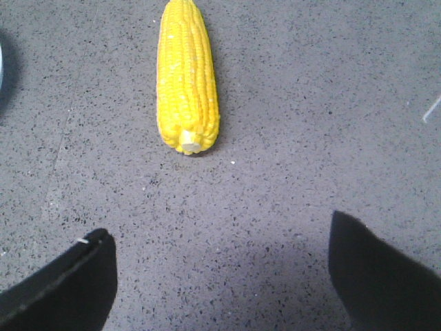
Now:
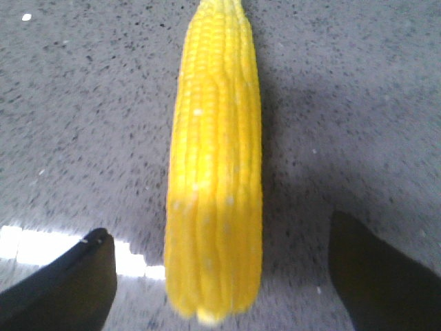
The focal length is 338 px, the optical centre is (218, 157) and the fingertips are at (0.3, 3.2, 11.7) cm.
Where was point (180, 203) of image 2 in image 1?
[163, 79]
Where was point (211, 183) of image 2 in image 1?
[180, 63]
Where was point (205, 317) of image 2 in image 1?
[185, 137]
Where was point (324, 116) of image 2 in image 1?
[254, 59]
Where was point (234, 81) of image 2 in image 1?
[190, 23]
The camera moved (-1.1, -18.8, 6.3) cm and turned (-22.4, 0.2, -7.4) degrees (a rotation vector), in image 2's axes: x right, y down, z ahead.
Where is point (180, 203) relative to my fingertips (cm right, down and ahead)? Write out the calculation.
Same point in image 1: (163, 79)
Lens distortion: small
With the camera's turn undone = (163, 79) rotated by (22.4, -0.2, 7.4) degrees = (173, -92)
Shift in y = -92 - 203 = -295 px
Pixels from centre = -92 - 157 = -249 px
Depth = (focal length × move down - pixels from centre × move ahead) / shift = (338 × (-18.8) - (-249) × 6.3) / (-295) = (-6354.4 - (-1568.7)) / (-295) = -4785.7 / (-295) = 16.2 cm
Right of the camera = (x - centre x) × depth / focal length = (180 - 218) × 16.2 / 338 = -1.8 cm
Down from the camera = (y - centre y) × depth / focal length = (203 - 157) × 16.2 / 338 = 2.2 cm
Offset = (right, down, depth) - fingertips = (-1.8, 2.2, 16.2) - (0.3, 3.2, 11.7) = (-2.1, -1.0, 4.5) cm
If I closed now, would that point be between the fingertips? no
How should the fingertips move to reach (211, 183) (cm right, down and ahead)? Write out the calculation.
Same point in image 1: (180, 63)
Lens distortion: small
With the camera's turn undone = (180, 63) rotated by (22.4, -0.2, 7.4) degrees = (195, -112)
Shift in y = -112 - 183 = -295 px
Pixels from centre = -112 - 157 = -269 px
Depth = (focal length × move down - pixels from centre × move ahead) / shift = (338 × (-18.8) - (-269) × 6.3) / (-295) = (-6354.4 - (-1694.7)) / (-295) = -4659.7 / (-295) = 15.8 cm
Right of the camera = (x - centre x) × depth / focal length = (211 - 218) × 15.8 / 338 = -0.3 cm
Down from the camera = (y - centre y) × depth / focal length = (183 - 157) × 15.8 / 338 = 1.2 cm
Offset = (right, down, depth) - fingertips = (-0.3, 1.2, 15.8) - (0.3, 3.2, 11.7) = (-0.6, -2.0, 4.1) cm
If I closed now, would that point be between the fingertips? no
